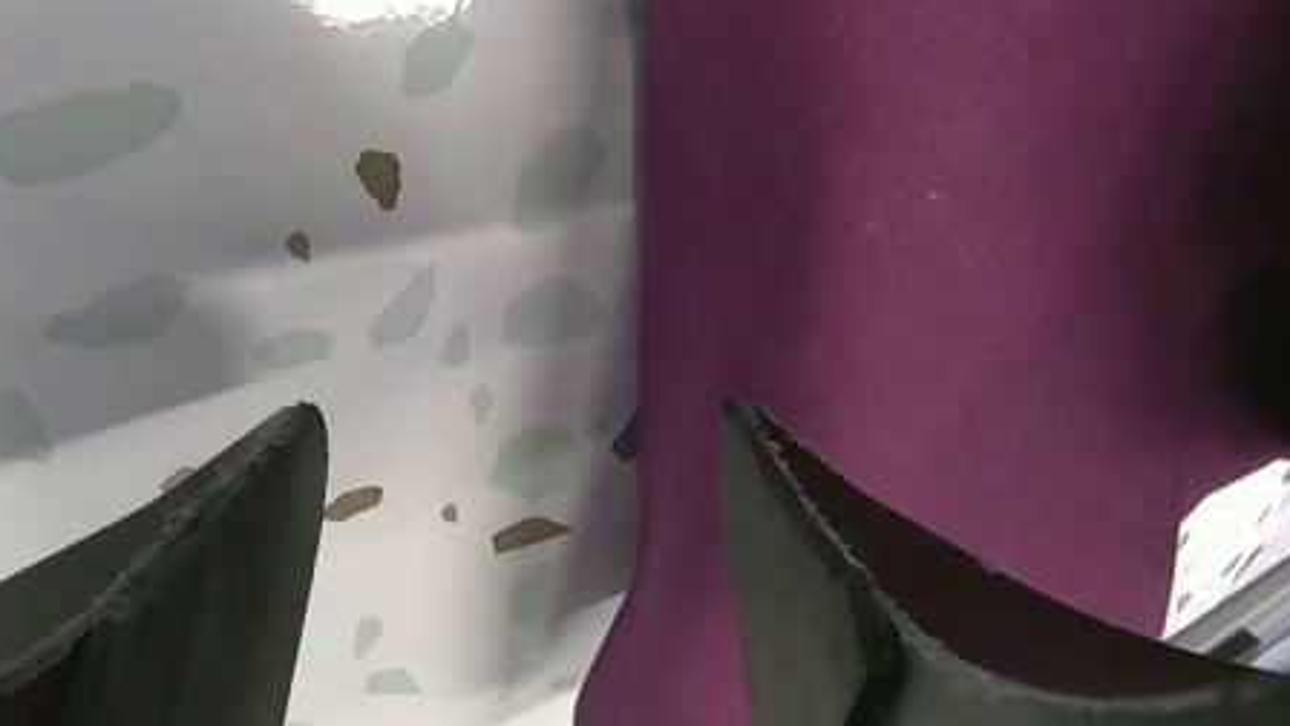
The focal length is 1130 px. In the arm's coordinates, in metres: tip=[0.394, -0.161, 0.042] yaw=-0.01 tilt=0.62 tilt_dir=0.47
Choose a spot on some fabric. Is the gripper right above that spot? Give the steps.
Fabric: pixel (1069, 105)
Going straight down, the gripper lands at: (426, 305)
Gap right in the image ≈ 0.095 m
Gap up in the image ≈ 0.025 m
Image right, in the arm's axes = (cos(yaw), sin(yaw)) = (cos(-0.01), sin(-0.01)) = (1.000, -0.010)
Image up, in the arm's axes = (-sin(yaw), cos(yaw)) = (0.010, 1.000)
Move = gap right × image right + gap up × image up = 0.095 × (1.000, -0.010) + 0.025 × (0.010, 1.000) = (0.095, 0.024) m
Target = tip + move = (0.394, -0.161) + (0.095, 0.024) = (0.489, -0.137) m
Distance to move = √(0.095² + 0.024²) = 0.098 m
Lined up (within 0.02 m)? 0.098 ≥ 0.02, so no
